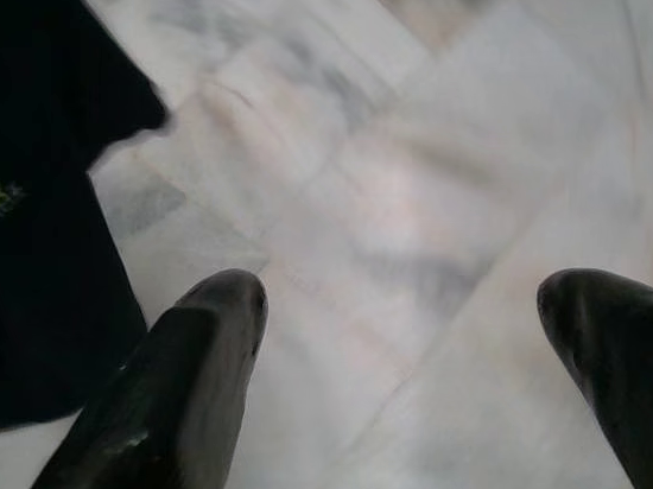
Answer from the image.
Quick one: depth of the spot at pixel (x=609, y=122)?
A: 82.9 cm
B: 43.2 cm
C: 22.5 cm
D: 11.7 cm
A
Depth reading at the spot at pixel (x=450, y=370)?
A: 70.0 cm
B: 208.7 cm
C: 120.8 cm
A
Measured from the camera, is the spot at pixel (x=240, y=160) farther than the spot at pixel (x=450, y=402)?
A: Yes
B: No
A
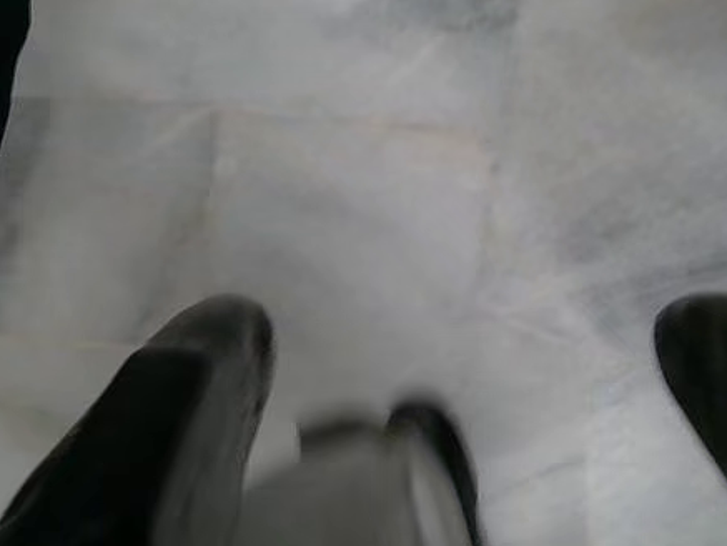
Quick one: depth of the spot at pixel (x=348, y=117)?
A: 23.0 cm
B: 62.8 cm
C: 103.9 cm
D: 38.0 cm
B
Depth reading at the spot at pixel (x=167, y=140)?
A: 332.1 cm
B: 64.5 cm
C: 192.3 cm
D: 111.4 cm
B
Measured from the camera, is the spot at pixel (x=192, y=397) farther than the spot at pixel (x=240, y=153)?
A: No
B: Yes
A
